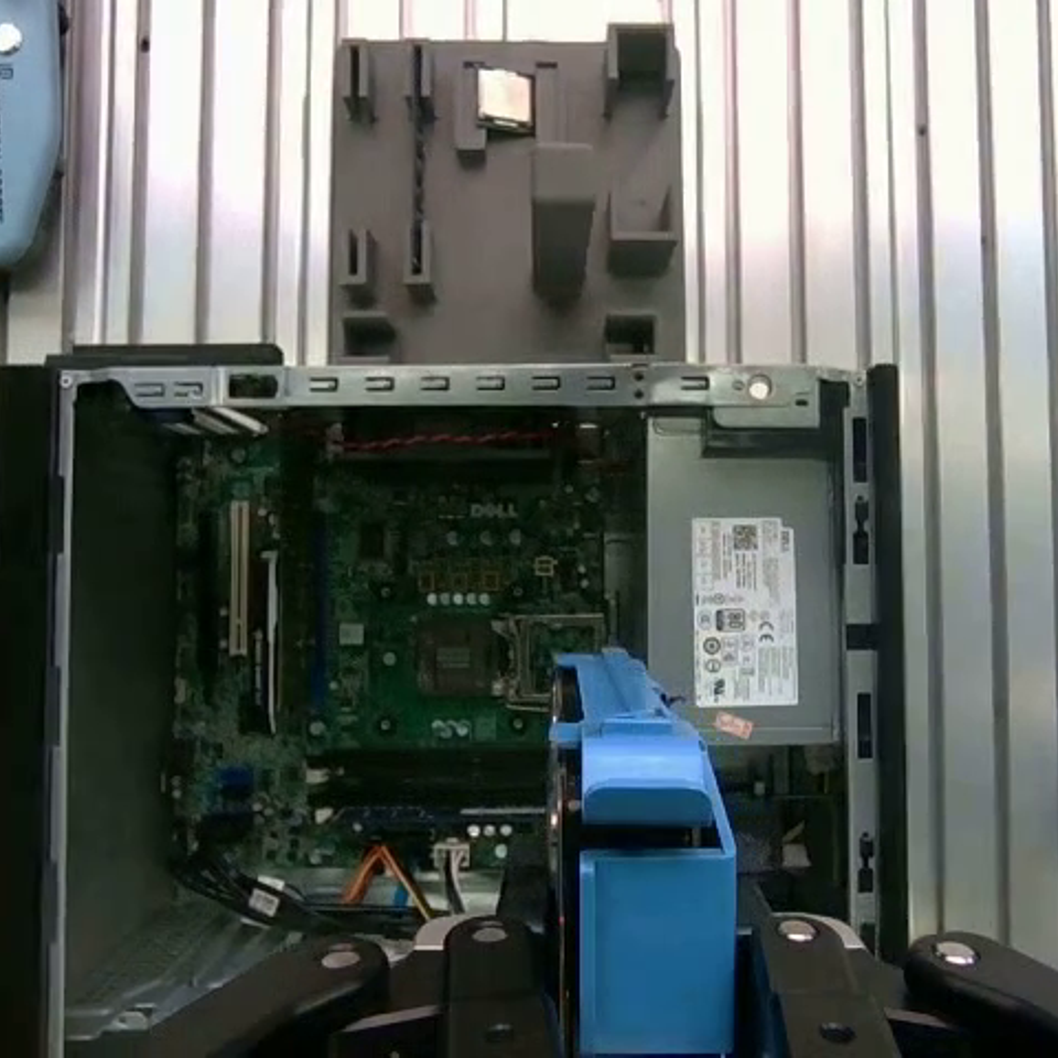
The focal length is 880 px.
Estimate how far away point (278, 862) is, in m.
0.486
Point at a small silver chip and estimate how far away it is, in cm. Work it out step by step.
Pixel: (503, 89)
Endpoints: (505, 71), (505, 128)
Apparent span = 128 - 71 = 57 px
Actual span: about 3.5 cm
Depth = focal length * actual span / apparent span = 880 * 3.5 / 57 = 54.0 cm
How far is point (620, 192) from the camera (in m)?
0.521
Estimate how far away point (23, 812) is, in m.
0.335
